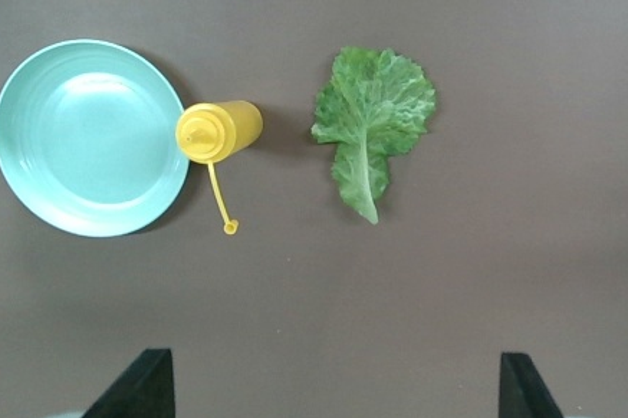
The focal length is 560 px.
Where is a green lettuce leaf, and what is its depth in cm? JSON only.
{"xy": [377, 104], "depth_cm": 55.1}
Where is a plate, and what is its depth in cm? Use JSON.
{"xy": [92, 160], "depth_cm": 57.5}
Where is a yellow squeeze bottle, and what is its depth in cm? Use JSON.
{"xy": [213, 131], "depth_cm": 42.4}
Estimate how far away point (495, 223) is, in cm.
59.0
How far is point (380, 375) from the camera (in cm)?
61.7
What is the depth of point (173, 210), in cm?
59.0
